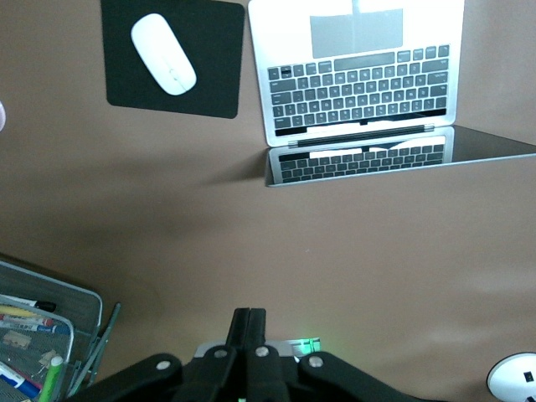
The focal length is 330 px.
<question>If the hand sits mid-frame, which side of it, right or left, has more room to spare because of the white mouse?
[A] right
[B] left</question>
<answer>A</answer>
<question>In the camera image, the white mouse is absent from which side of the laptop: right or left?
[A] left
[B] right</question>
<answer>B</answer>
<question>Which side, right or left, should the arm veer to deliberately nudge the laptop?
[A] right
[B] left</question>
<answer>A</answer>
